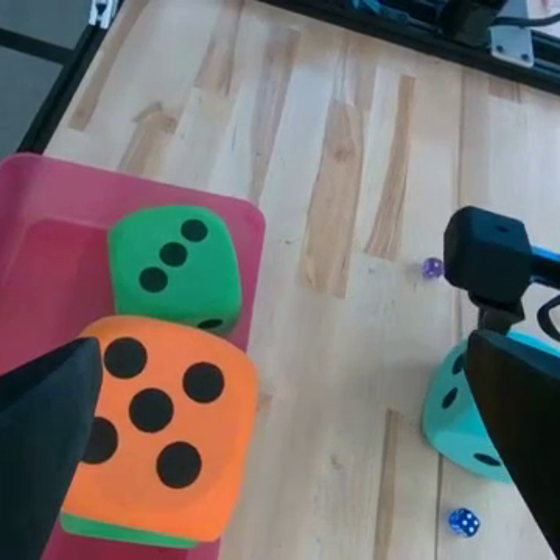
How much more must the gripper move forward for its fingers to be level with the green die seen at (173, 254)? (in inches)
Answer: Around 8.0 in forward.
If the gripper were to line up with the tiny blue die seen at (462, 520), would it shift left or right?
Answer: My answer: right.
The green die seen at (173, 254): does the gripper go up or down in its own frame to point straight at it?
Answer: For pointing at the green die seen at (173, 254), the required vertical shift in the end effector's frame is down.
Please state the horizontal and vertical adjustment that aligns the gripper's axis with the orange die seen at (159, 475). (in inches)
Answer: The in-plane displacement from the gripper axis to the orange die seen at (159, 475) amounts to 1.7 in left and 3.1 in down.
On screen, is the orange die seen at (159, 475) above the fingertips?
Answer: No.
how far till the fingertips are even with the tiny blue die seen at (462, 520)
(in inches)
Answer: Approx. 6.8 in.
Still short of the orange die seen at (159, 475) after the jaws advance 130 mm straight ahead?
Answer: No
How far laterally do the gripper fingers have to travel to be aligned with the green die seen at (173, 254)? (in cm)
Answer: 5.7 cm left to line up with the green die seen at (173, 254).
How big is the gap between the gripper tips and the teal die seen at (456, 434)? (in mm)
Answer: 276 mm away.
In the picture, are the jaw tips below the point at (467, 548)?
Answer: No.
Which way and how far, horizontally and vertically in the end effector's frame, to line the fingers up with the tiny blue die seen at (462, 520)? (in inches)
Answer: In the end effector's frame, pointing the fingers straight at the tiny blue die seen at (462, 520) calls for a shift of 5.4 in right and 8.8 in down.
